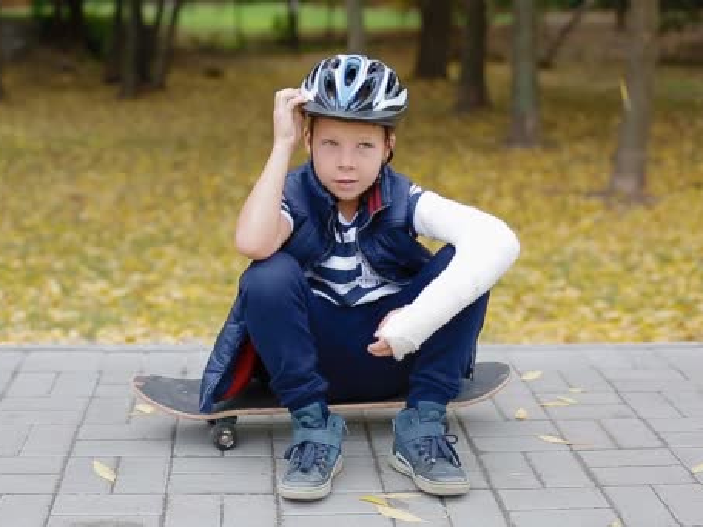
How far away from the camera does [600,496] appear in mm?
4027

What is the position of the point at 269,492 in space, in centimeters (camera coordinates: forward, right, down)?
(406, -28, 77)

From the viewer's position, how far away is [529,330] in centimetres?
683

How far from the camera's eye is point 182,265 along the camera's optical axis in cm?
875

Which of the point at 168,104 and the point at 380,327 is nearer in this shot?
the point at 380,327

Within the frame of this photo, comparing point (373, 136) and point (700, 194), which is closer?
point (373, 136)

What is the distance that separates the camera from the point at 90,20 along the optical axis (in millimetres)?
29726

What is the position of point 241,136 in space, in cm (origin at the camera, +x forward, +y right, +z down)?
(1637, -149, -172)

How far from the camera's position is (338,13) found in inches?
1902

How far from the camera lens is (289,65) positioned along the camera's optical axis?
29.0m

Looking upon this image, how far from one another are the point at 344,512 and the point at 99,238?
6318 mm

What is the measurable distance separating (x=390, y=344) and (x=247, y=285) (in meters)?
0.53

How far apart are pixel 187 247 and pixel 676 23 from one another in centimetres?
1867

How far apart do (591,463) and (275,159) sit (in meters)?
1.57

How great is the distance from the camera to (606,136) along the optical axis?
15450 mm

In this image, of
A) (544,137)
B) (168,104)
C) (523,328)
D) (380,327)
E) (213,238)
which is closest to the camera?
(380,327)

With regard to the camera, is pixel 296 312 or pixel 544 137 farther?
pixel 544 137

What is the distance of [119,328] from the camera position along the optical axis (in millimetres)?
6862

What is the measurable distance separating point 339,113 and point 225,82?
21.3 meters

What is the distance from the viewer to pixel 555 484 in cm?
414

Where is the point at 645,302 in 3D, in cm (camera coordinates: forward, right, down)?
(744, 180, 24)

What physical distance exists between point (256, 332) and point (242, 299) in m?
0.12

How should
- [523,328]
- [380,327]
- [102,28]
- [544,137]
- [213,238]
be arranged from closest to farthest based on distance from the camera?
[380,327] < [523,328] < [213,238] < [544,137] < [102,28]
